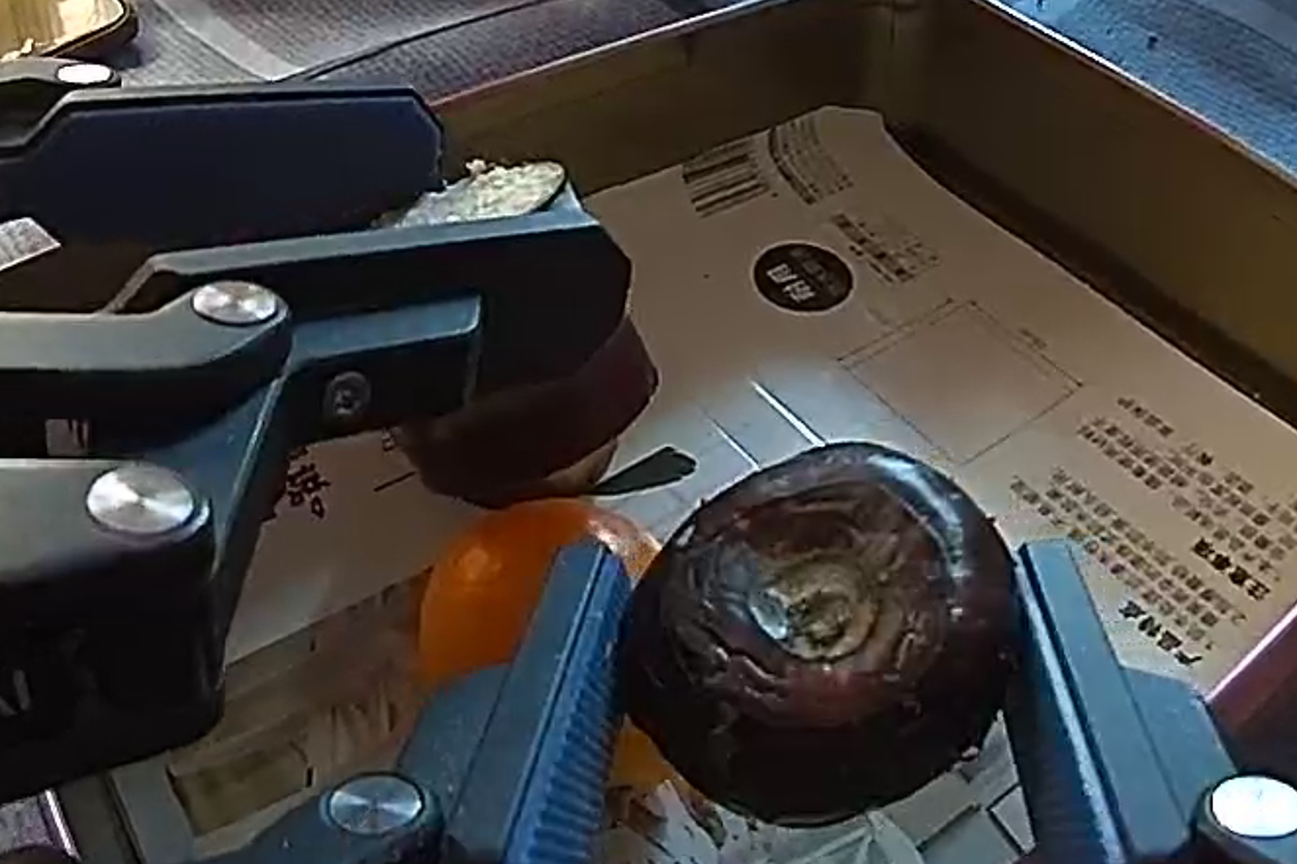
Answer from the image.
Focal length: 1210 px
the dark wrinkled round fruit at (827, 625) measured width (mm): 37
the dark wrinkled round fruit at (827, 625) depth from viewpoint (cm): 10
